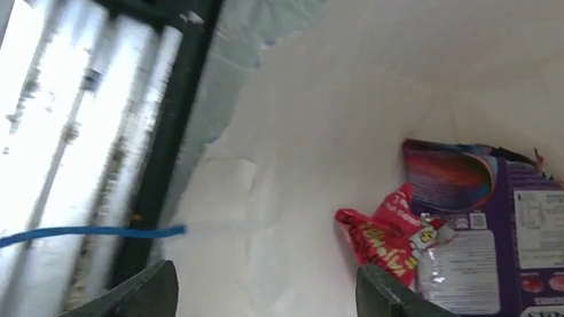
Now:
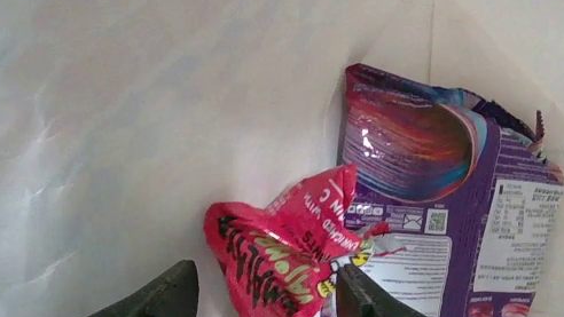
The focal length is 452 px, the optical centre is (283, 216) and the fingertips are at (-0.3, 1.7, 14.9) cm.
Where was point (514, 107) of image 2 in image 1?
[517, 148]
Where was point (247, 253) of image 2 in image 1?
[360, 241]
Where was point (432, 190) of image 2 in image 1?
[469, 202]
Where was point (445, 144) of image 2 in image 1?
[471, 175]
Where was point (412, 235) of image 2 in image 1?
[463, 231]
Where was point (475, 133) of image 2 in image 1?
[489, 165]
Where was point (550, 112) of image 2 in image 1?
[544, 148]
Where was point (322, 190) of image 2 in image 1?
[394, 197]
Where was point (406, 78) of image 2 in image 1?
[439, 142]
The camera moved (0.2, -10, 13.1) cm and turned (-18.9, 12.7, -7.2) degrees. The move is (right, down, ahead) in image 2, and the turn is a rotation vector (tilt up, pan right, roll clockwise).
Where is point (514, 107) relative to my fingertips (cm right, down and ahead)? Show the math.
In image 1: (517, 148)
Lens distortion: small
Corrected for the turn = (517, 148) rotated by (18.9, -12.7, 7.2) degrees = (432, 21)
Disparity in y = 21 - 107 = -86 px
Pixels from centre = 21 - 216 = -195 px
Depth = (focal length · move down - pixels from centre · move ahead) / disparity = (452 · (-10) - (-195) · 13.1) / (-86) = (-4520 - (-2554.5)) / (-86) = -1965.5 / (-86) = 22.9 cm
Right of the camera = (x - centre x) · depth / focal length = (514 - 283) · 22.9 / 452 = 11.7 cm
Down from the camera = (y - centre y) · depth / focal length = (107 - 216) · 22.9 / 452 = -5.5 cm
From the fingertips = (right, down, depth) - fingertips = (11.7, -5.5, 22.9) - (-0.3, 1.7, 14.9) = (12.0, -7.2, 8.0) cm
Would the fingertips close on that exact spot? no
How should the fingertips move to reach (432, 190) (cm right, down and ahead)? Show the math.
In image 1: (469, 202)
Lens distortion: small
Corrected for the turn = (469, 202) rotated by (18.9, -12.7, 7.2) degrees = (376, 69)
Disparity in y = 69 - 190 = -121 px
Pixels from centre = 69 - 216 = -147 px
Depth = (focal length · move down - pixels from centre · move ahead) / disparity = (452 · (-10) - (-147) · 13.1) / (-121) = (-4520 - (-1925.7)) / (-121) = -2594.3 / (-121) = 21.4 cm
Right of the camera = (x - centre x) · depth / focal length = (432 - 283) · 21.4 / 452 = 7.1 cm
Down from the camera = (y - centre y) · depth / focal length = (190 - 216) · 21.4 / 452 = -1.2 cm
From the fingertips = (right, down, depth) - fingertips = (7.1, -1.2, 21.4) - (-0.3, 1.7, 14.9) = (7.4, -2.9, 6.5) cm
Would the fingertips close on that exact spot? no
